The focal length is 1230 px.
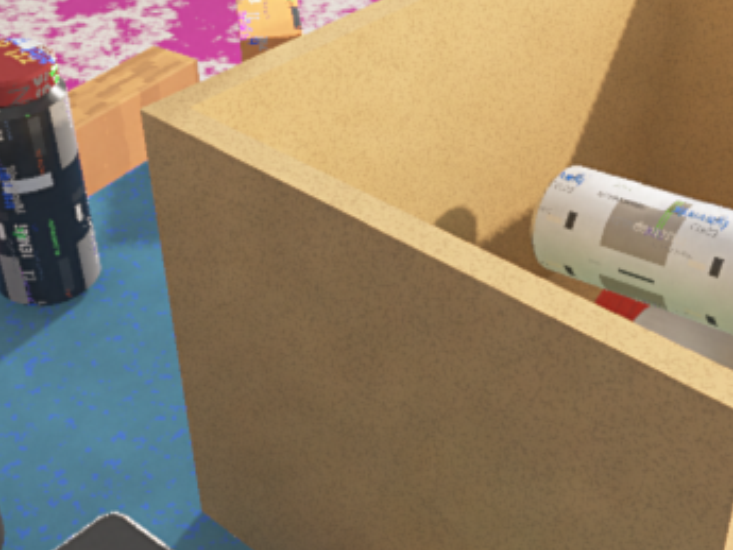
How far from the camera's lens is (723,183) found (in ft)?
2.458

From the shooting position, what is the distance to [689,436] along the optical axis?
1.127 ft

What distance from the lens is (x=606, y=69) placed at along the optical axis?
695mm

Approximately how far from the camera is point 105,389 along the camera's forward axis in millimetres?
676

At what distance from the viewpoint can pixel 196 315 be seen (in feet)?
1.686

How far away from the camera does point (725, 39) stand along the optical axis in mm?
703

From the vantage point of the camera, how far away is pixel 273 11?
869 millimetres

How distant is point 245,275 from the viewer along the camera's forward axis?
1.549 ft

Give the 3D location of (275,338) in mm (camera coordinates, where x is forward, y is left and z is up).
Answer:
(478, 35, -25)

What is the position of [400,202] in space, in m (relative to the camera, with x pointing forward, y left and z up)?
(0.598, -0.017, 0.035)

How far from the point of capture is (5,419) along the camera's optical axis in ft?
2.160
